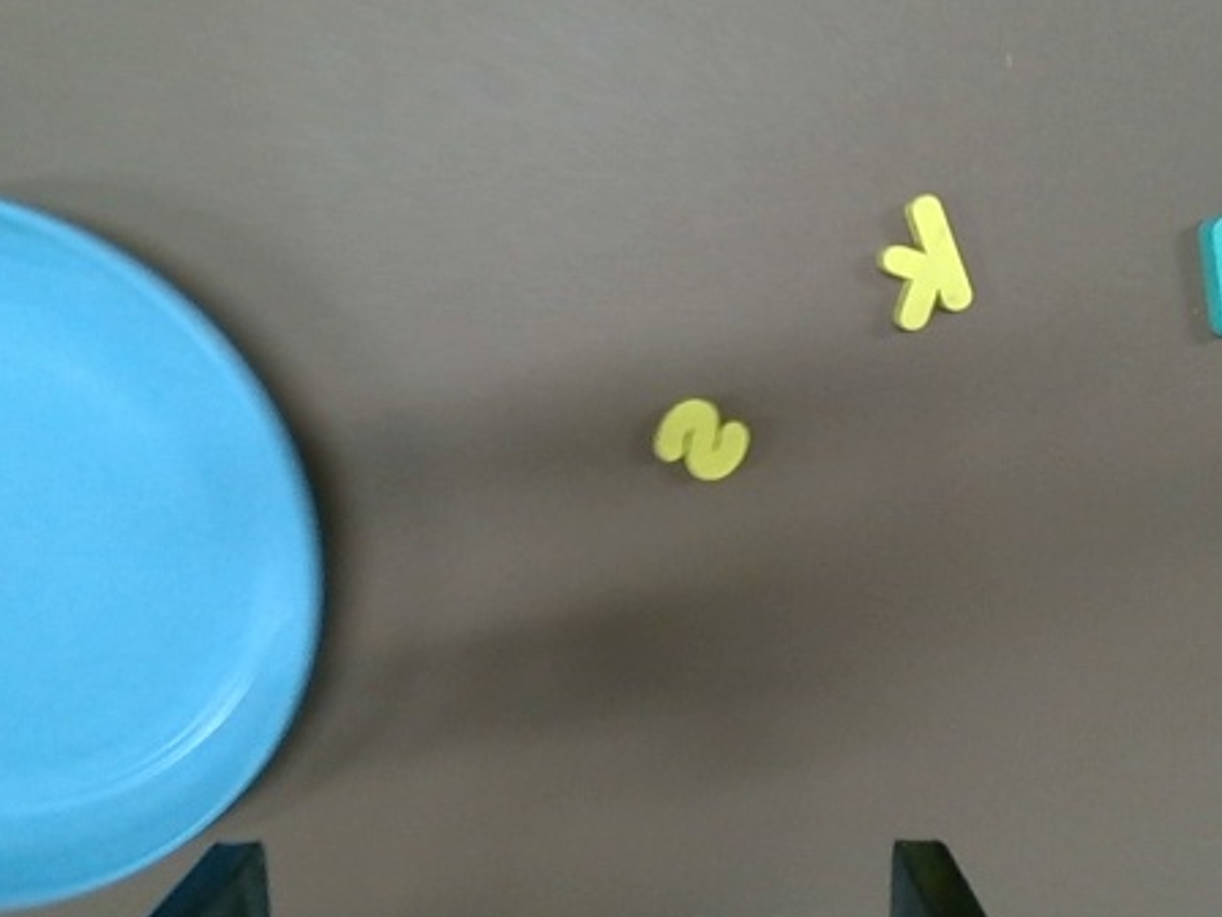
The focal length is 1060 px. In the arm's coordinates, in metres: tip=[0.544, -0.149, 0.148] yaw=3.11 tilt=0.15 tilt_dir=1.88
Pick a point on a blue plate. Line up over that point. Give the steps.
Blue plate: at (45, 547)
Going straight down, the gripper lands at: (586, 558)
Offset right in the image ≈ -0.151 m
Offset up in the image ≈ 0.011 m
Image right, in the arm's axes = (cos(yaw), sin(yaw)) = (cos(3.11), sin(3.11)) = (-1.000, 0.032)
Image up, in the arm's axes = (-sin(yaw), cos(yaw)) = (-0.032, -1.000)
Move = offset right × image right + offset up × image up = -0.151 × (-1.000, 0.032) + 0.011 × (-0.032, -1.000) = (0.151, -0.016) m
Goal = tip + move = (0.544, -0.149) + (0.151, -0.016) = (0.695, -0.165) m
Distance to move = √(0.151² + (-0.016)²) = 0.152 m
Lined up before moving (within 0.02 m)? 0.152 ≥ 0.02, so no
